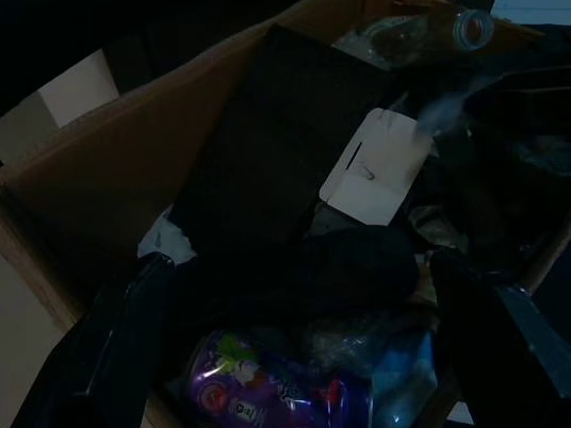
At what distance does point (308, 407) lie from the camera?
0.778ft

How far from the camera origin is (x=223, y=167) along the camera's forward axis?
416 millimetres

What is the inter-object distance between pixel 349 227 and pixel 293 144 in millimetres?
92

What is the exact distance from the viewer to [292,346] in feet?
1.02

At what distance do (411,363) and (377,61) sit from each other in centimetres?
28.7

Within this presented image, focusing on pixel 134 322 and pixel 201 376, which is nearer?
pixel 134 322

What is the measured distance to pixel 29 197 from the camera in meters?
0.32

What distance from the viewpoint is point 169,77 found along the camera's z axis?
37.3 centimetres

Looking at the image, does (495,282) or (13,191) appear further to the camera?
(13,191)

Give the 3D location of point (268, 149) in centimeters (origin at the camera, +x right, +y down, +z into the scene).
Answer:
(-1.5, -5.8, 39.4)

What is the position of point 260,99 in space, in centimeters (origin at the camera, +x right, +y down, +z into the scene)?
(-2.3, -10.6, 40.4)

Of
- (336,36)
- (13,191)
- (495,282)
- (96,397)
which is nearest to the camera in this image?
(96,397)

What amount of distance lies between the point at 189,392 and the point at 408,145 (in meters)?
0.23

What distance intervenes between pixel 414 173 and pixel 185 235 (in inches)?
8.67

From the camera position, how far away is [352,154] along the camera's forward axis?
0.35 meters

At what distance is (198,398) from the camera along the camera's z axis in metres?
0.24

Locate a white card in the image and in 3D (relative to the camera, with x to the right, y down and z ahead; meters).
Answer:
[376, 166], at (0.070, -0.036, 0.338)

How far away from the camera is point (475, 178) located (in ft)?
1.01

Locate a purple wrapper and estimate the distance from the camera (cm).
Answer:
(264, 397), 23.7 cm
